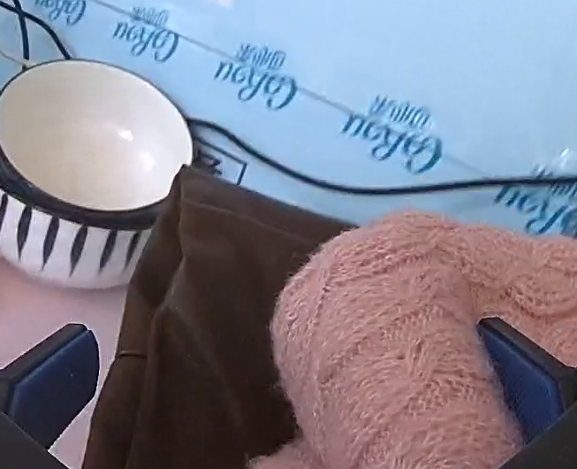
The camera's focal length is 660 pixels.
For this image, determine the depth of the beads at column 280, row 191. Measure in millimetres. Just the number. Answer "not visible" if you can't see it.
not visible

Where in the image can you see a folded brown garment? Answer "not visible" if you can't see it.
column 187, row 333

